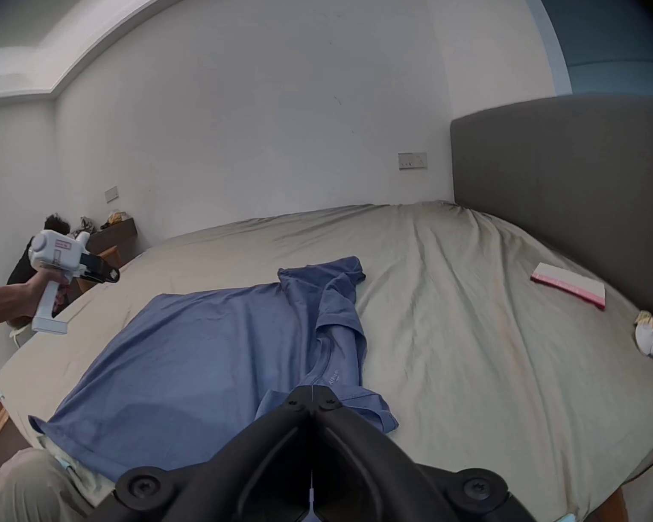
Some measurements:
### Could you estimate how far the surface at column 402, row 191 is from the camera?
Approx. 138.2 centimeters.

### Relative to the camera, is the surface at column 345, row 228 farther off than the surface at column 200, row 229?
No.

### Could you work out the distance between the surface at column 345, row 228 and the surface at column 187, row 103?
Approx. 132.2 centimeters.

